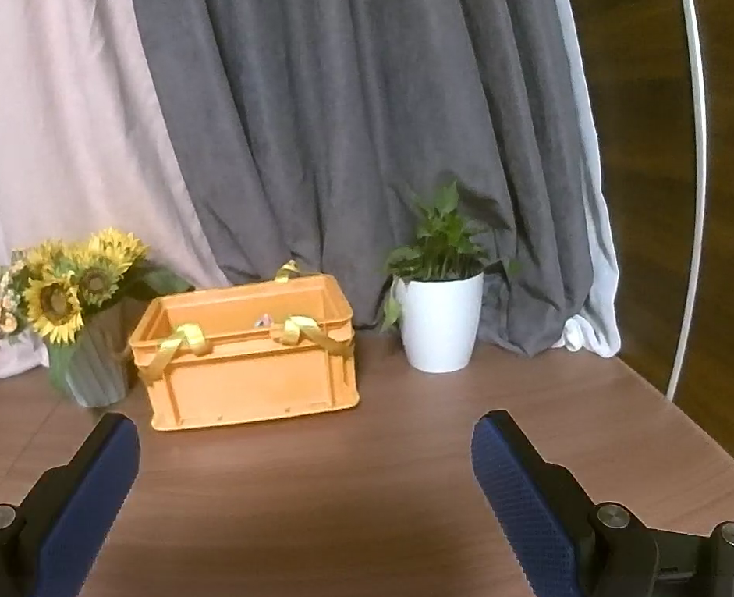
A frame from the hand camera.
Work out how far the point at x=199, y=254 is from the camera's viewpoint. [mm] A rough figure will do. Write numbers in words.
seven hundred ninety-nine millimetres
Work out how far the point at x=41, y=323 is from the camera's viewpoint. [mm] A rough figure will do. Write numbers in words.
five hundred twenty-seven millimetres
Work out how far the point at x=416, y=434 is from the camera's viewpoint. [mm] A rough figure will do. Write numbers in words.
five hundred ninety-two millimetres
Work out how far the point at x=625, y=154 is from the camera's viewpoint. [mm] A rough figure will do. Write numbers in words.
six hundred twenty-one millimetres
Work out how far the point at x=708, y=181 is from the camera's viewpoint. [mm] A rough figure will do. Write numbers in words.
four hundred sixty-six millimetres
Work out how far the point at x=122, y=230 is from the camera's viewpoint. [mm] A rough figure will do. Write numbers in words.
seven hundred twenty-nine millimetres
